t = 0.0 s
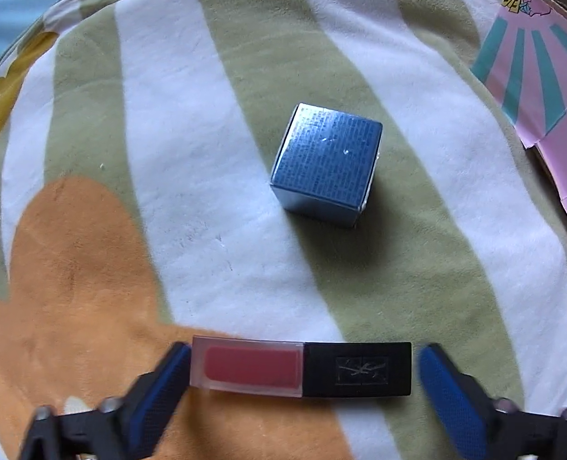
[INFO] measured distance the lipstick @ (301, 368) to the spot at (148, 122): 150 millimetres
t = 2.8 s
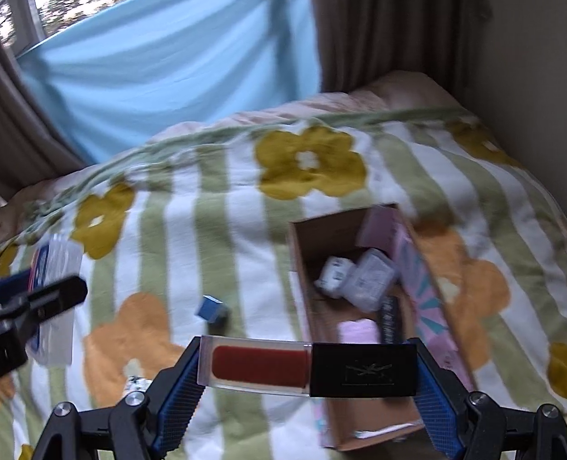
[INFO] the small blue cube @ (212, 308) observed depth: 416 millimetres
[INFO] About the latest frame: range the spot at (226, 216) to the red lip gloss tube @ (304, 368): 465 millimetres
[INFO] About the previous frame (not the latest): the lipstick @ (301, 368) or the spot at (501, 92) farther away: The spot at (501, 92)
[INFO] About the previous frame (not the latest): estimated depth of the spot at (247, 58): 148 millimetres
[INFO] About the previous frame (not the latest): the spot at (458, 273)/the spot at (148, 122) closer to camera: The spot at (458, 273)
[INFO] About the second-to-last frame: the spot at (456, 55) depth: 149 millimetres
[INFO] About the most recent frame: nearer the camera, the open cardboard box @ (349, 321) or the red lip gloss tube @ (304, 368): The red lip gloss tube
